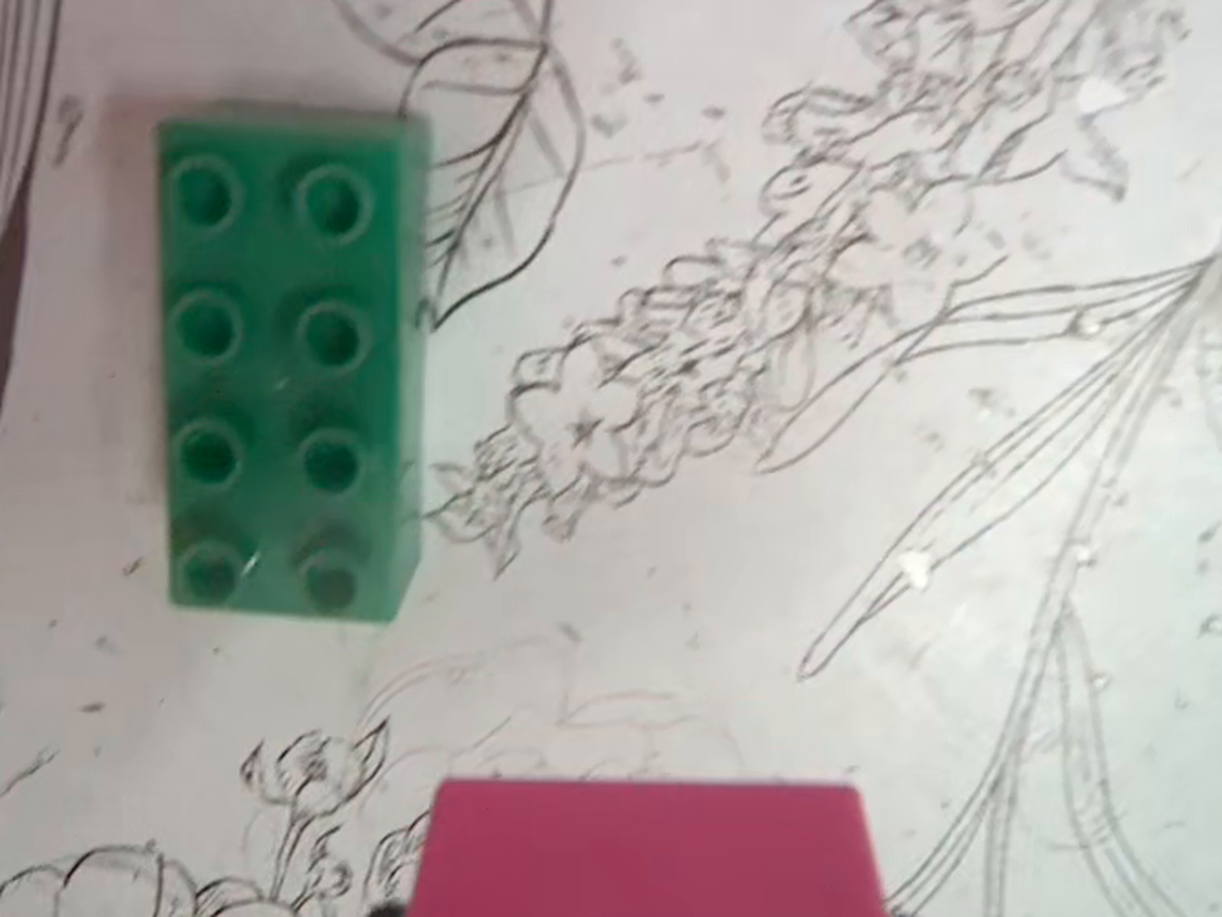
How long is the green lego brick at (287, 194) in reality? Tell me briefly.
At its longest, the green lego brick at (287, 194) measures roughly 6.3cm.

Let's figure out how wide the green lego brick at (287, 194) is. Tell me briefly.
The real width of the green lego brick at (287, 194) is roughly 3.3cm.

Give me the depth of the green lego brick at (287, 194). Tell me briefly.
From the viewpoint of this photo, the green lego brick at (287, 194) is 15.6cm away.

